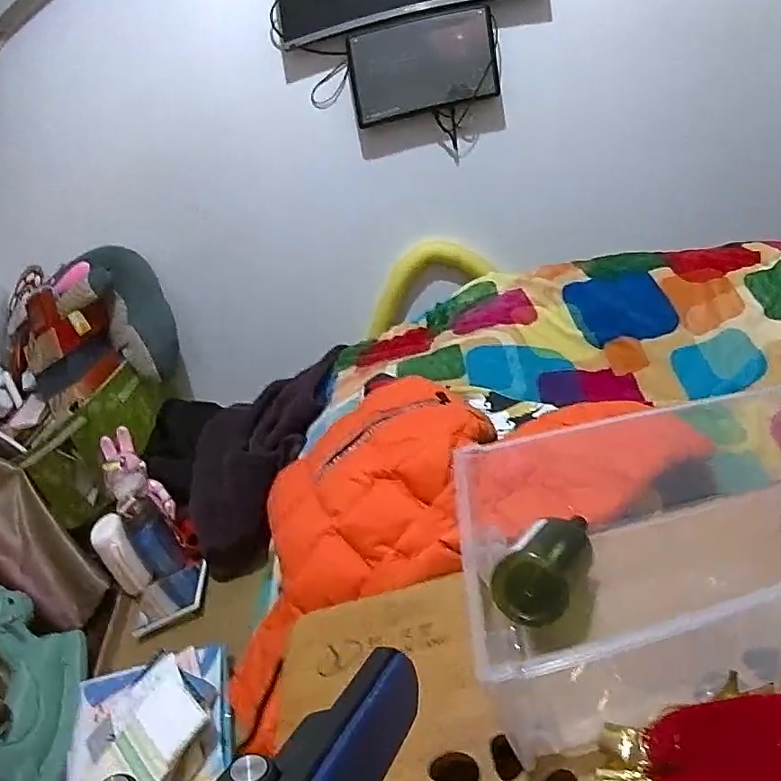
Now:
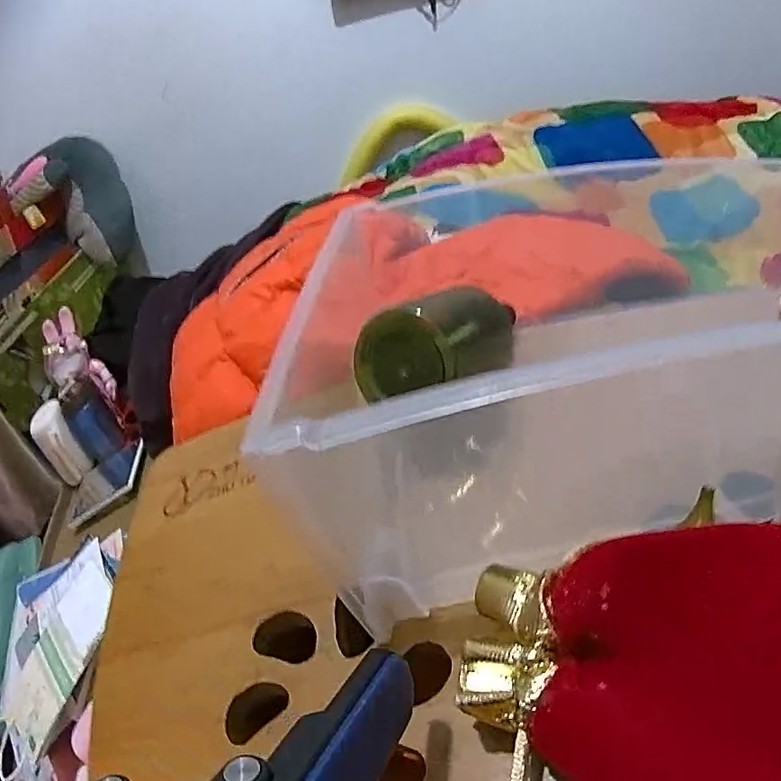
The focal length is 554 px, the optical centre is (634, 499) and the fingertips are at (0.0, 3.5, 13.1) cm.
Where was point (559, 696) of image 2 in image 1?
out of view
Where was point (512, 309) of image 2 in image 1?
[584, 520]
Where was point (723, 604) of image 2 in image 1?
[745, 741]
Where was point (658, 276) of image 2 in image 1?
[688, 463]
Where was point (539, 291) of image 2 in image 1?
[602, 498]
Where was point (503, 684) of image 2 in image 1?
out of view
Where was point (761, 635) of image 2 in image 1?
[767, 757]
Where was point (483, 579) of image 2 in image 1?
[603, 733]
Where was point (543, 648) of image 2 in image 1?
[643, 771]
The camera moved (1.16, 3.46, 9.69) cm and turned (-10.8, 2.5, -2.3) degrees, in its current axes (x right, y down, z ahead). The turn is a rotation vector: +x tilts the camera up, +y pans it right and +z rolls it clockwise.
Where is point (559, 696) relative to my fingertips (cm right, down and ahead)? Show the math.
Match in image 1: out of view, so can't triangulate
Depth by eye ≈ 11.1 cm
Right of the camera ≈ -1.6 cm
Down from the camera ≈ 4.2 cm
Offset = (right, down, depth) − fingertips = (-1.6, 4.2, 11.1) − (0.0, 3.5, 13.1) = (-1.6, 0.7, -2.0) cm
Between the fingers? yes
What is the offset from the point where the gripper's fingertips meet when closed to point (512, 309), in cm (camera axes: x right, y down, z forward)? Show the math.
Match in image 1: (584, 520)
Lens distortion: too large to triangulate
Depth by eye ≈ 24.3 cm
Right of the camera ≈ -5.7 cm
Down from the camera ≈ -8.8 cm
Offset = (right, down, depth) − fingertips = (-5.7, -8.8, 24.3) − (0.0, 3.5, 13.1) = (-5.7, -12.3, 11.2) cm
Between the fingers? no
